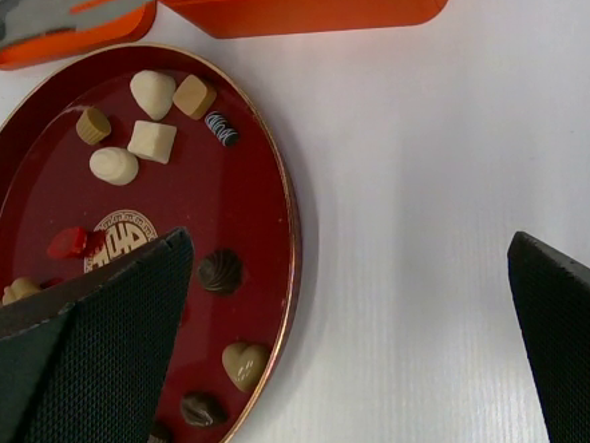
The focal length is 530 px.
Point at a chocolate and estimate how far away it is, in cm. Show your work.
Position in the image: (220, 269)
Edges: (219, 249), (219, 295)
Span in the image = 295 - 249 = 46 px
Real span ~ 2.8 cm
Depth = focal length * real span / span in the image = 530 * 2.8 / 46 = 32.3 cm
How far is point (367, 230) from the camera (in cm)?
30.7
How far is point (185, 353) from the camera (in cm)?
33.4
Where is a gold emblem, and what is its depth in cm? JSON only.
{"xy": [129, 229], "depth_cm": 37.0}
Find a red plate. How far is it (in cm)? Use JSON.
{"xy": [36, 189], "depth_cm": 41.4}
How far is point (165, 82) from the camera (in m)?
0.37
